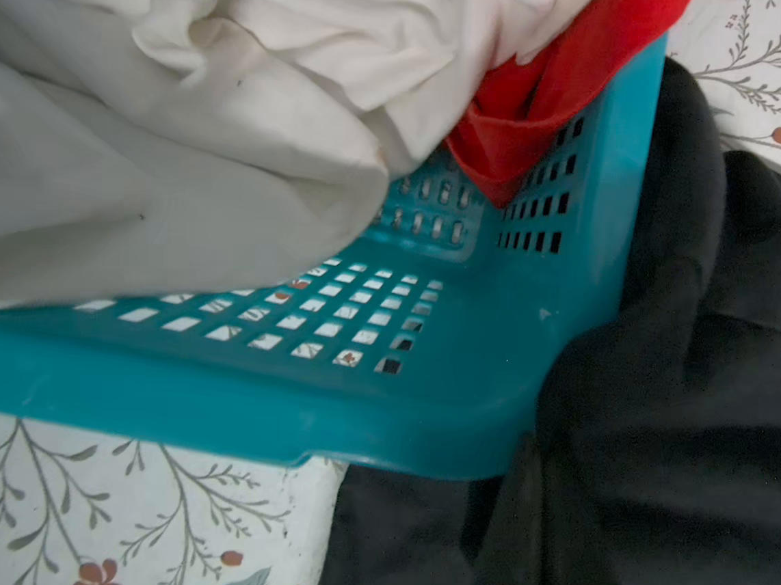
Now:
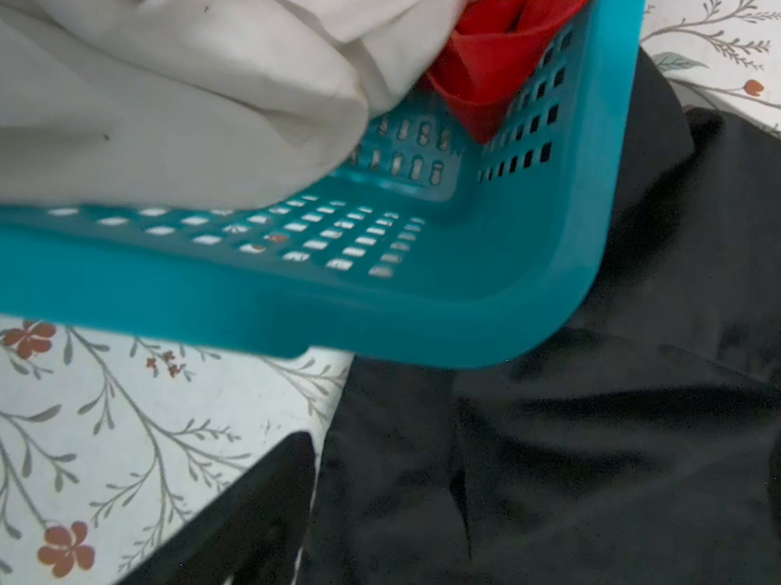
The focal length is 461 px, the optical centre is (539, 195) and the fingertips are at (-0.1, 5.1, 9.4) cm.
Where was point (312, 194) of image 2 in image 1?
[334, 258]
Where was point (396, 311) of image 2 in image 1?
[400, 416]
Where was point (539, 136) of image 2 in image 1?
[550, 221]
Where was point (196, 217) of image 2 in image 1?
[218, 301]
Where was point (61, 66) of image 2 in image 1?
[106, 149]
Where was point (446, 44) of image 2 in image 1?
[464, 115]
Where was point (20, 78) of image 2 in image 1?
[69, 169]
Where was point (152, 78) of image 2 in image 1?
[188, 152]
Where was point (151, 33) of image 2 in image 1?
[189, 109]
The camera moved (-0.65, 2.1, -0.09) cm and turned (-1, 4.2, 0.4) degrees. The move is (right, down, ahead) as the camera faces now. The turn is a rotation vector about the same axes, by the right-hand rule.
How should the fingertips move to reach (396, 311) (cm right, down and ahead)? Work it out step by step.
Same point in image 1: (400, 416)
Lens distortion: small
With the camera's turn undone = (400, 416) rotated by (1, -4.2, -0.4) degrees = (365, 413)
Parallax in y = 413 - 311 = 102 px
Pixels from centre = 413 - 195 = 218 px
Depth = (focal length * move down - pixels from centre * move ahead) / parallax = (461 * 2.1 - 218 * (-0.09)) / 102 = (968.1 - (-19.62)) / 102 = 987.72 / 102 = 9.7 cm
Right of the camera = (x - centre x) * depth / focal length = (396 - 539) * 9.7 / 461 = -3.0 cm
Down from the camera = (y - centre y) * depth / focal length = (311 - 195) * 9.7 / 461 = 2.4 cm
Offset = (right, down, depth) - fingertips = (-3.0, 2.4, 9.7) - (-0.1, 5.1, 9.4) = (-2.9, -2.7, 0.3) cm
Between the fingers? no
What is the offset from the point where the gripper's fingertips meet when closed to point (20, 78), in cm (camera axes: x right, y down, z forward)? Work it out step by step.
Same point in image 1: (69, 169)
Lens distortion: small
With the camera's turn undone = (69, 169) rotated by (1, -4.2, -0.4) degrees = (-6, 162)
Parallax in y = 162 - 78 = 84 px
Pixels from centre = 162 - 195 = -33 px
Depth = (focal length * move down - pixels from centre * move ahead) / parallax = (461 * 2.1 - (-33) * (-0.09)) / 84 = (968.1 - 2.97) / 84 = 965.13 / 84 = 11.5 cm
Right of the camera ~ -13.0 cm
Down from the camera ~ -2.7 cm
Offset = (right, down, depth) - fingertips = (-13.0, -2.7, 11.5) - (-0.1, 5.1, 9.4) = (-12.9, -7.8, 2.1) cm
Between the fingers? no
